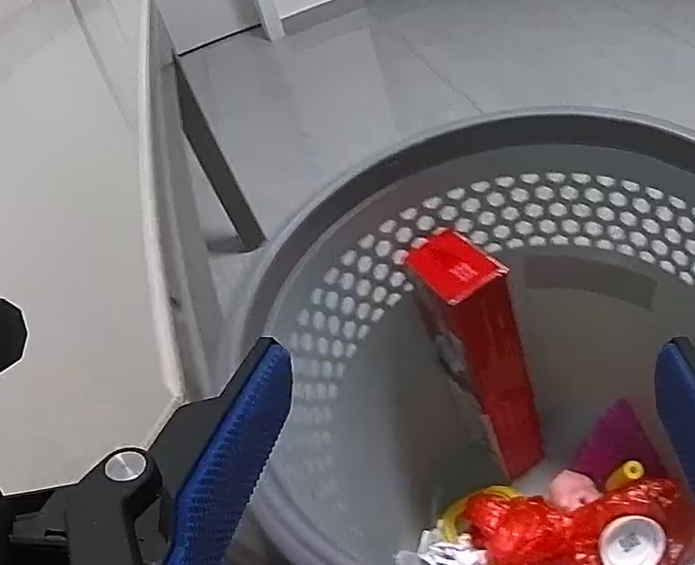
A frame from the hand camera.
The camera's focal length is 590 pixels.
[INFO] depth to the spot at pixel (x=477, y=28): 1910mm
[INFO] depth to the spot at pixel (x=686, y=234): 271mm
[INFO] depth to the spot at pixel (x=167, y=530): 75mm
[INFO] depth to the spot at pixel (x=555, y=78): 1574mm
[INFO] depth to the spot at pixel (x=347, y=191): 299mm
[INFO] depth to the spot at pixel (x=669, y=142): 252mm
